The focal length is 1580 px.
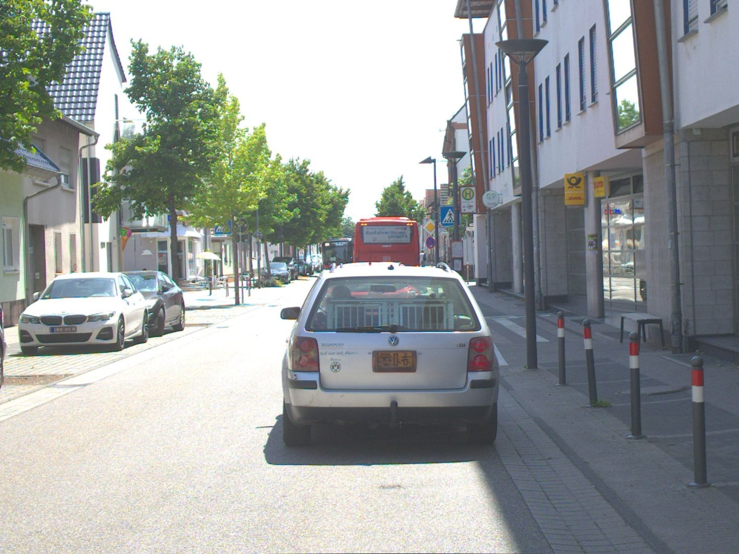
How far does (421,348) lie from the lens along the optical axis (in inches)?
460

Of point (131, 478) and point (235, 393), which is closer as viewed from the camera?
point (131, 478)

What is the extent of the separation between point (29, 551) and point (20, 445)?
5494 mm

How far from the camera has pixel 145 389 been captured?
19298mm

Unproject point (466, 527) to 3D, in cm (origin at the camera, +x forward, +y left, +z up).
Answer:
(880, -54, -139)

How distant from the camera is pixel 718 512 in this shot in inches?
354

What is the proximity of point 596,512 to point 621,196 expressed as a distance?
27341 millimetres

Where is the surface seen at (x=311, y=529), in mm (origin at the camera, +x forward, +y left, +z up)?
(8824, 323, -1399)

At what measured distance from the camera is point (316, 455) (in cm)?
1219

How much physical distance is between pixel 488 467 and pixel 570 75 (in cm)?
2635

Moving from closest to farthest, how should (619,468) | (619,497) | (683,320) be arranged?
(619,497), (619,468), (683,320)

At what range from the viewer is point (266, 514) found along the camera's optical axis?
9380 mm

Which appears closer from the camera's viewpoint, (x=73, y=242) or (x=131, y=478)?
(x=131, y=478)

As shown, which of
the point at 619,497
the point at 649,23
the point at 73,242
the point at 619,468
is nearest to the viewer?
the point at 619,497

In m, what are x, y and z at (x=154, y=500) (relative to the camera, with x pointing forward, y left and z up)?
(9.99, 1.36, -1.40)

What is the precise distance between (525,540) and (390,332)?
11.7ft

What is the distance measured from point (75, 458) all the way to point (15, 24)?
10.5 m

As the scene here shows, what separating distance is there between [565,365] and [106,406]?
21.0 feet

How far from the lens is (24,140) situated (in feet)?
70.4

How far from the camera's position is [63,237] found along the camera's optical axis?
47028 mm

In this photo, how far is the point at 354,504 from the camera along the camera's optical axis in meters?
9.77

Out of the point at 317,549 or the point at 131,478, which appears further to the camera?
the point at 131,478

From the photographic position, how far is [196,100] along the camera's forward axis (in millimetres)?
40239
